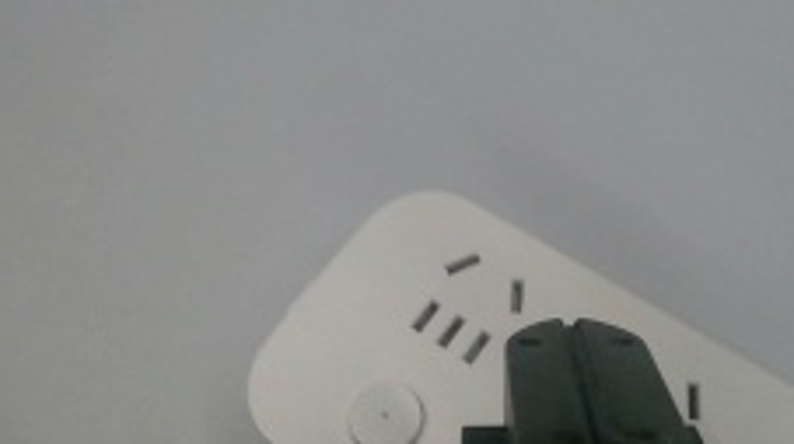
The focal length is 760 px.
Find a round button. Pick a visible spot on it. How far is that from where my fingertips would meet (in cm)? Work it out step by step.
Where the fingertips would meet: pixel (545, 379), depth: about 11.2 cm
Round button: pixel (386, 421), depth: about 14.9 cm
Forward = object depth - fingertip depth = 14.9 - 11.2 = 3.7 cm
Right of the fingertips: about -2.8 cm
Down from the fingertips: about 1.0 cm
Distance = sqrt(forward^2 + right^2 + down^2) = sqrt(3.7^2 + (-2.8)^2 + 1.0^2) = 4.7 cm
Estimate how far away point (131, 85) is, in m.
0.224
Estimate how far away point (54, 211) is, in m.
0.206
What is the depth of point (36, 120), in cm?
21.8
